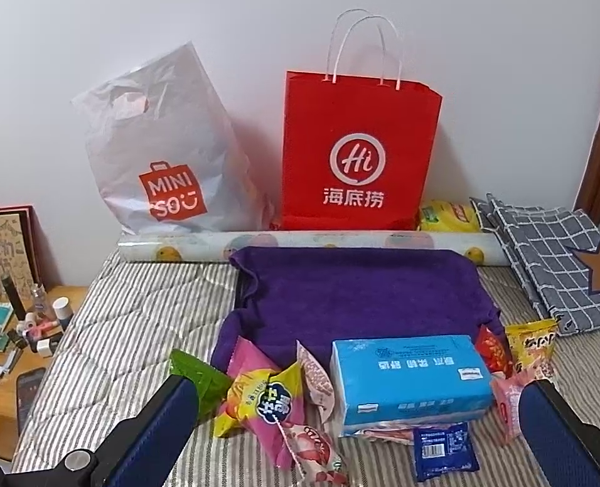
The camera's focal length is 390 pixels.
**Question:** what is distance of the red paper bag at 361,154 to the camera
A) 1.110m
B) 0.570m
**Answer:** B

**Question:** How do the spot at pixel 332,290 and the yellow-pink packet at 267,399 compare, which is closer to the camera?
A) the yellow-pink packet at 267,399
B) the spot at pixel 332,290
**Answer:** A

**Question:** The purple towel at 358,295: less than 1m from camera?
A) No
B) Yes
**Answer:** B

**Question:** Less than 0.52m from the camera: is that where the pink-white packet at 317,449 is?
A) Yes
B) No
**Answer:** A

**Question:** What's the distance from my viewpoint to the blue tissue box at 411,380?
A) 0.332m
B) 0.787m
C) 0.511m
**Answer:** A

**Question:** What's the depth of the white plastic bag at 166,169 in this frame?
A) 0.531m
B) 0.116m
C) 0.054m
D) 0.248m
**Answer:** A

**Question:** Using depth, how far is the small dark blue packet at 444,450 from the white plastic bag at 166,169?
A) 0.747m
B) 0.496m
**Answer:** B

